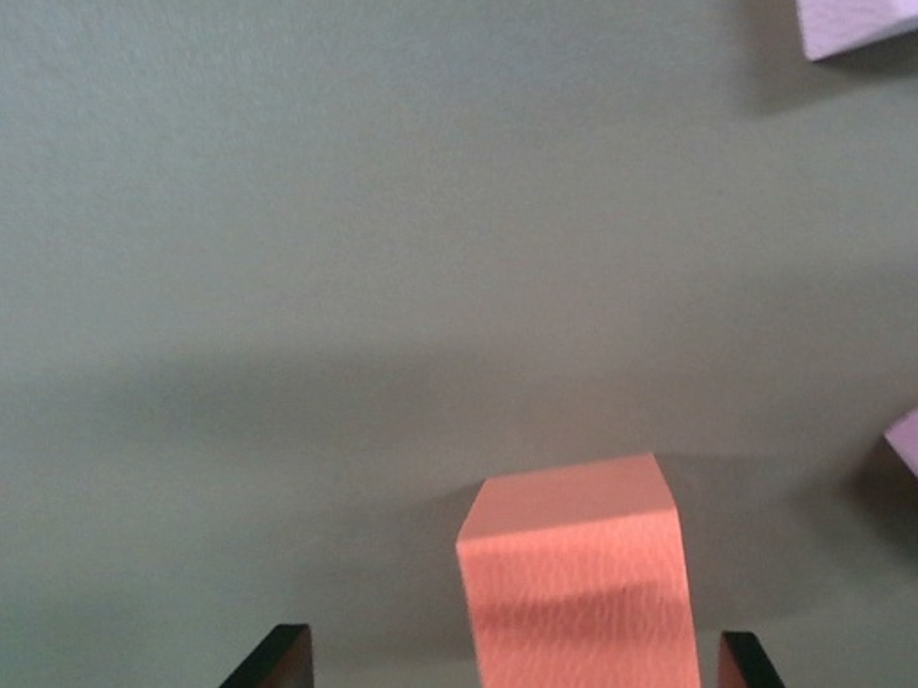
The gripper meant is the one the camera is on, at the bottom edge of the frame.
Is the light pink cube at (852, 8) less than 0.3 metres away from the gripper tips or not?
yes
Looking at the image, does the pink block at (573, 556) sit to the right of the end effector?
yes
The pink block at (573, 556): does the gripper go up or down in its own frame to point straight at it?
It's up in the gripper's frame.
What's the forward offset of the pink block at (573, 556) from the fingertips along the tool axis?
0.014 metres ahead.
